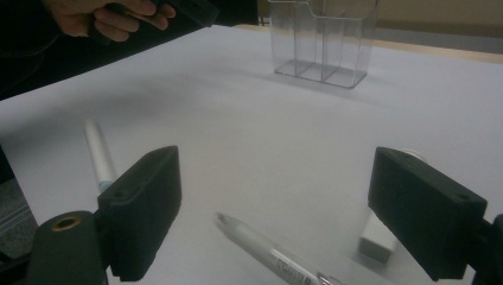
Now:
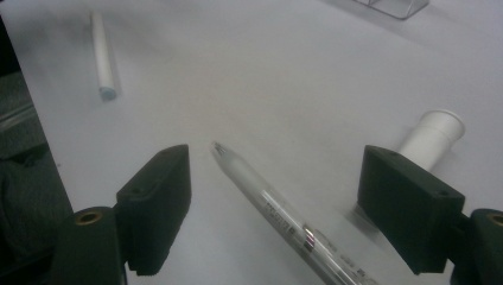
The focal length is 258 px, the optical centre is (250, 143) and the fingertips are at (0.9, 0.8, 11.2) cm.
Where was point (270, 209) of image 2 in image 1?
[282, 265]
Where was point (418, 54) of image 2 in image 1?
[372, 111]
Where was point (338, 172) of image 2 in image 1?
[335, 219]
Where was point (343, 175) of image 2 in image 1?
[340, 221]
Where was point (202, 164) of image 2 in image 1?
[208, 236]
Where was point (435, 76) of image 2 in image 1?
[392, 126]
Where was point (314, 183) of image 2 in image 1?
[317, 233]
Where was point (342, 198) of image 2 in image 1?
[345, 242]
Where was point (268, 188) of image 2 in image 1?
[276, 246]
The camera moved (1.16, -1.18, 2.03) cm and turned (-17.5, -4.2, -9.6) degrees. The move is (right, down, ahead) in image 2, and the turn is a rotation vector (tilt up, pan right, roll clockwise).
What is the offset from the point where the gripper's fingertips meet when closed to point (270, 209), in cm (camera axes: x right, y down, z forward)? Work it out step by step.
Match in image 1: (282, 265)
Lens distortion: small
With the camera's turn undone = (282, 265) rotated by (17.5, 4.2, 9.6) degrees = (285, 184)
Parallax in y = 184 - 209 = -25 px
Pixels from centre = 184 - 143 = 41 px
Depth = (focal length * move down - pixels from centre * move ahead) / parallax = (258 * (-1.18) - 41 * 2.03) / (-25) = (-304.44 - 83.23) / (-25) = -387.67 / (-25) = 15.5 cm
Right of the camera = (x - centre x) * depth / focal length = (270 - 250) * 15.5 / 258 = 1.2 cm
Down from the camera = (y - centre y) * depth / focal length = (209 - 143) * 15.5 / 258 = 4.0 cm
Offset = (right, down, depth) - fingertips = (1.2, 4.0, 15.5) - (0.9, 0.8, 11.2) = (0.3, 3.2, 4.3) cm
Between the fingers? no
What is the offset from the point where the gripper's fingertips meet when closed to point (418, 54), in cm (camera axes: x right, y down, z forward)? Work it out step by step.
Match in image 1: (372, 111)
Lens distortion: small
With the camera's turn undone = (372, 111) rotated by (17.5, 4.2, 9.6) degrees = (418, 48)
Parallax in y = 48 - 54 = -6 px, too small to triangulate
Depth by eye: about 24.0 cm
Right of the camera: about 15.8 cm
Down from the camera: about -8.4 cm
Offset = (right, down, depth) - fingertips = (15.8, -8.4, 24.0) - (0.9, 0.8, 11.2) = (14.9, -9.2, 12.8) cm
Between the fingers? no
